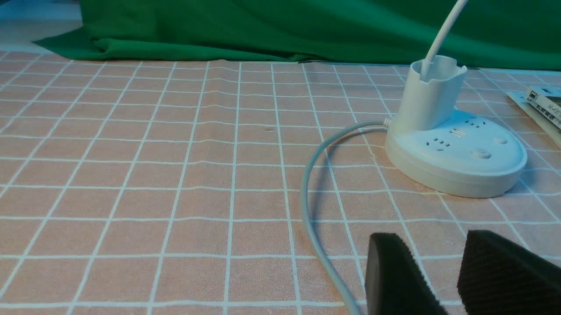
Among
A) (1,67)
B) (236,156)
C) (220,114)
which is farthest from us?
(1,67)

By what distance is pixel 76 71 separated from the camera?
0.524 metres

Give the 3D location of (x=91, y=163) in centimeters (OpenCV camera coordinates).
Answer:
(-17.5, 0.1, 36.5)

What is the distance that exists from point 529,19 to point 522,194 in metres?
0.360

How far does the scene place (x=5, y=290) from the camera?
0.252 metres

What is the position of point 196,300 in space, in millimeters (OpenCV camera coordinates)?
(-55, 89, 256)

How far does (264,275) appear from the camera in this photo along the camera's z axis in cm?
27.6

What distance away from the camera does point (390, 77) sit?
571 millimetres

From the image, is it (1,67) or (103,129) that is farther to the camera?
(1,67)

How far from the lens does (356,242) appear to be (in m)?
0.306

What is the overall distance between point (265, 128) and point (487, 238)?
340mm

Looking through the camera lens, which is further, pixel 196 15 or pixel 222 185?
pixel 196 15

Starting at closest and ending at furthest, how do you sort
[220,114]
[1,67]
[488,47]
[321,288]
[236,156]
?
[321,288]
[236,156]
[220,114]
[1,67]
[488,47]

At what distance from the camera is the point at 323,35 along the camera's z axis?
0.587 m

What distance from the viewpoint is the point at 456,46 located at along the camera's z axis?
23.57 inches

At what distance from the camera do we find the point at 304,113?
47.0cm

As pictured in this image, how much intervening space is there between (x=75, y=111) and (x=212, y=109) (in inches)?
5.86

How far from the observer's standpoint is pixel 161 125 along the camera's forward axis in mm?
427

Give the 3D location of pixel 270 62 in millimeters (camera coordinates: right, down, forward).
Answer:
(-18, -150, 590)

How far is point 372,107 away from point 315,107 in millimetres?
71

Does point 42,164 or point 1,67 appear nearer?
point 42,164

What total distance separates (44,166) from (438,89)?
364mm
